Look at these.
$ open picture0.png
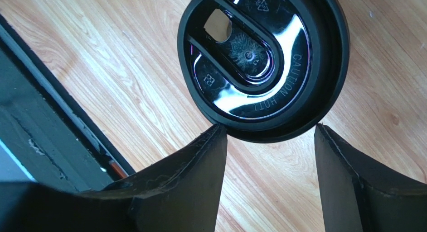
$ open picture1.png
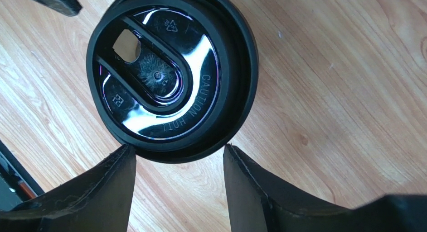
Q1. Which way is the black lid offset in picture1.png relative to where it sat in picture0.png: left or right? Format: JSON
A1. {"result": "left"}

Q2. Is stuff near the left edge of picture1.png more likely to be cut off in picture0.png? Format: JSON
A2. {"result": "no"}

